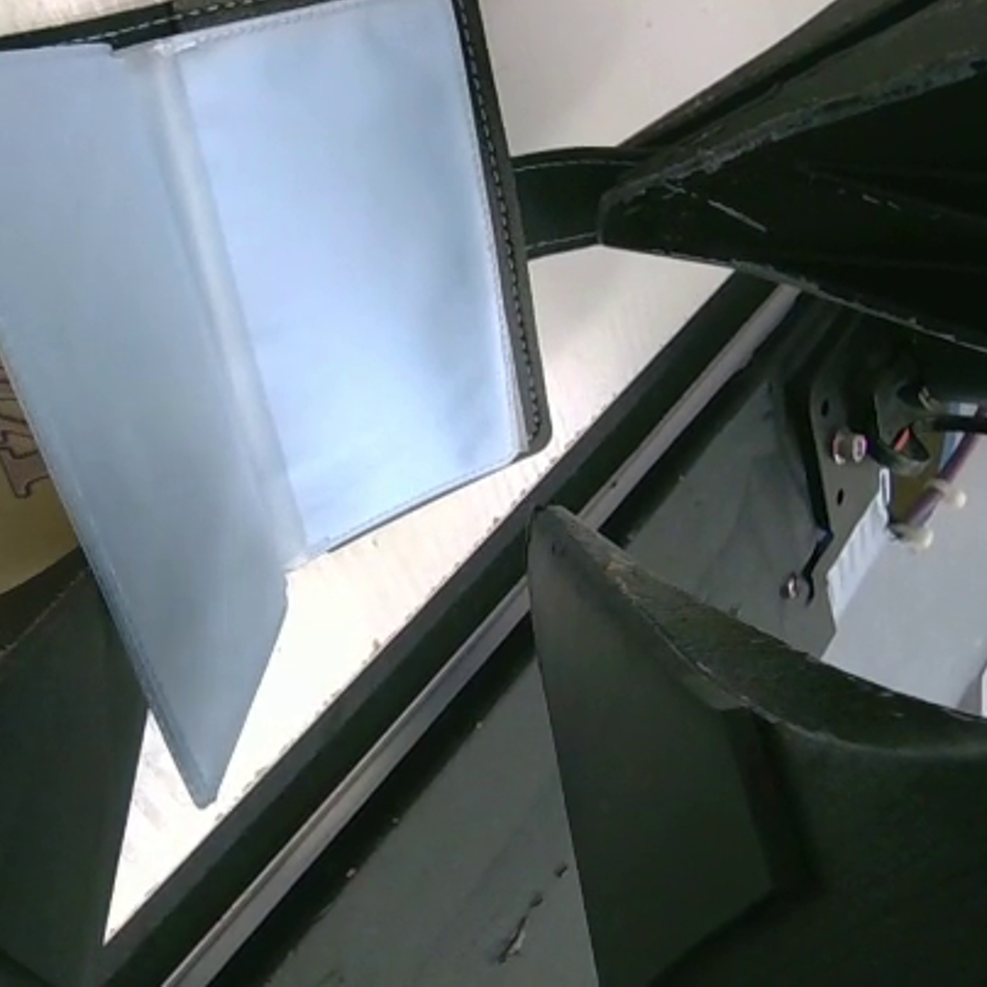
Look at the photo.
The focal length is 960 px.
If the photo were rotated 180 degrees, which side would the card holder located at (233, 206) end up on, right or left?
Right.
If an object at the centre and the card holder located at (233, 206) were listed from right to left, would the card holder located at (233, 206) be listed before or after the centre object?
After.
